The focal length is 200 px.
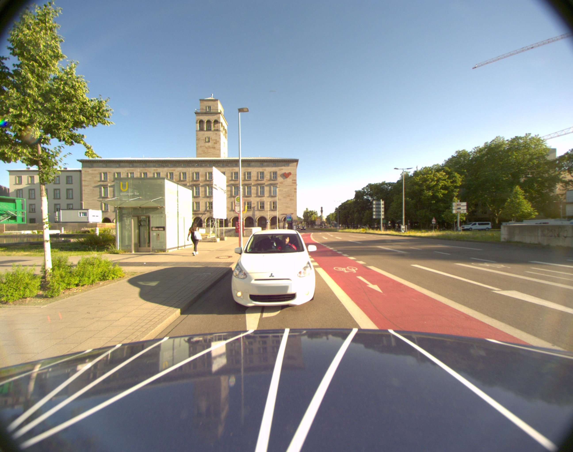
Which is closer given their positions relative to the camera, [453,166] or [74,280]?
[74,280]

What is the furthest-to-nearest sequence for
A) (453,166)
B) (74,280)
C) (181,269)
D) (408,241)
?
(453,166)
(408,241)
(181,269)
(74,280)

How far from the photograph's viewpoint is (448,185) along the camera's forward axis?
51.4m

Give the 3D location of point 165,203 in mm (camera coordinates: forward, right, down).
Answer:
(11464, -6929, -1415)

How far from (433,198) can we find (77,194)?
321 ft

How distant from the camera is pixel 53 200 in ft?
191

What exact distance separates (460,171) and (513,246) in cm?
5610

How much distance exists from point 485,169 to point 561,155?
706 inches

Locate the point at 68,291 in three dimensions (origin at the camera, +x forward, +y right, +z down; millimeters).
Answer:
(4626, -5046, 1452)

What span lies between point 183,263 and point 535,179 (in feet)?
255

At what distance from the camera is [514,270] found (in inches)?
257

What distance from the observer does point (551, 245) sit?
10156 mm

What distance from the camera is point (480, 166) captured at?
5664 cm

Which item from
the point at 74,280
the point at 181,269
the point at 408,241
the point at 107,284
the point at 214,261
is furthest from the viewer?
the point at 408,241

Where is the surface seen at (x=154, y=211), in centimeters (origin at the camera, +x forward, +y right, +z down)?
(1130, -749, -96)

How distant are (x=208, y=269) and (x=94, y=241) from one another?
11936 mm

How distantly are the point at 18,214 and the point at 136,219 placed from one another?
205 ft

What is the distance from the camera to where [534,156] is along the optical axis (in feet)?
199

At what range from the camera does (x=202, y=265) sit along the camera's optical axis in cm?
823

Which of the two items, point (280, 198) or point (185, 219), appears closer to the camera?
point (185, 219)

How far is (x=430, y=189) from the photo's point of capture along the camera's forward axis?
5635 cm

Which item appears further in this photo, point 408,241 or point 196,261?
point 408,241

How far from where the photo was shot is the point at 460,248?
1204cm
